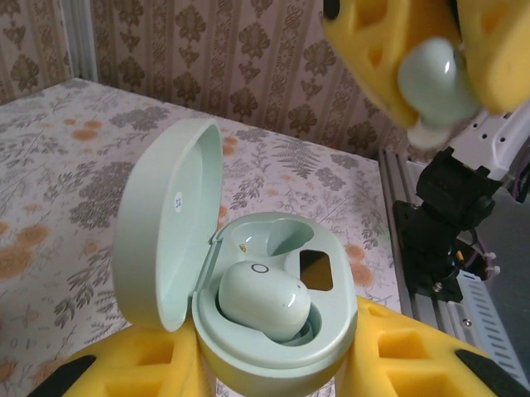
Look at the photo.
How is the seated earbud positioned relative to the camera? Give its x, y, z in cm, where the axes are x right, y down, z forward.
(-0.1, 2.1, 6.8)

